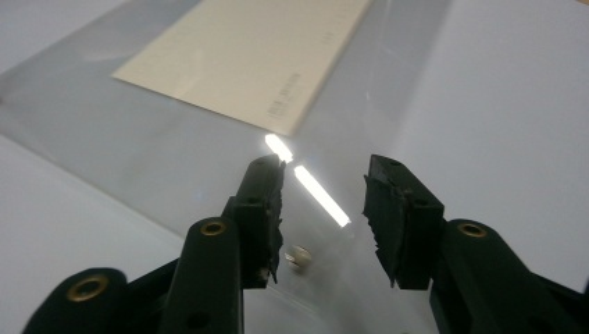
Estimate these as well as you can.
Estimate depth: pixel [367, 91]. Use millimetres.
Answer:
200 millimetres, roughly.
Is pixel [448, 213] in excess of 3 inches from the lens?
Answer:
Yes
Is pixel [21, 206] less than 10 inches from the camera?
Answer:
Yes
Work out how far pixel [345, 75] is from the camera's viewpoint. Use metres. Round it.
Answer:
About 0.21 metres.
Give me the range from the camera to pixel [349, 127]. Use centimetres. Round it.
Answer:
Maybe 18 centimetres.
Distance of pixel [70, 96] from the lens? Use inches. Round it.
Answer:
8 inches, roughly.
